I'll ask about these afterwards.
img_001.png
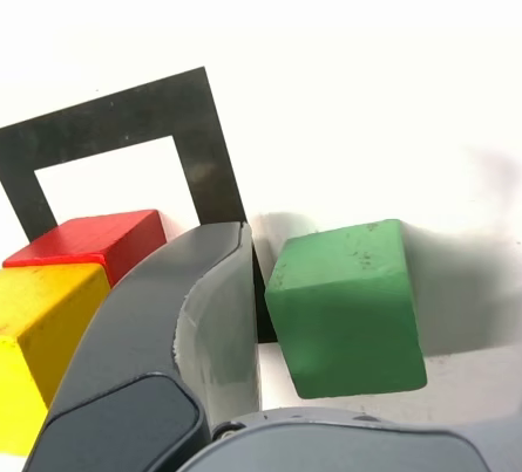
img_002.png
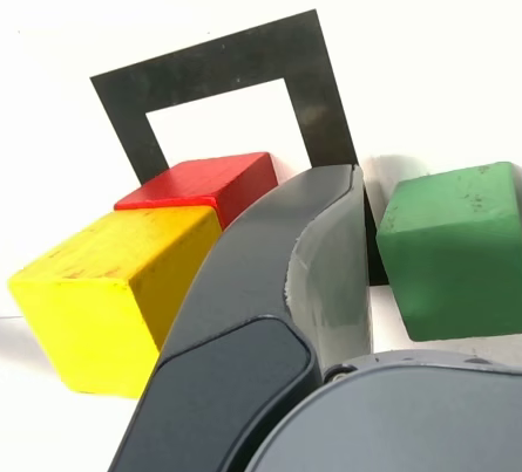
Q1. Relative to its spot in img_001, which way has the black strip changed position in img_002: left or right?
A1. right

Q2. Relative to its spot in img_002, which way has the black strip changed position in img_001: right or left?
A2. left

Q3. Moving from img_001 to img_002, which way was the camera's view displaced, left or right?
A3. left

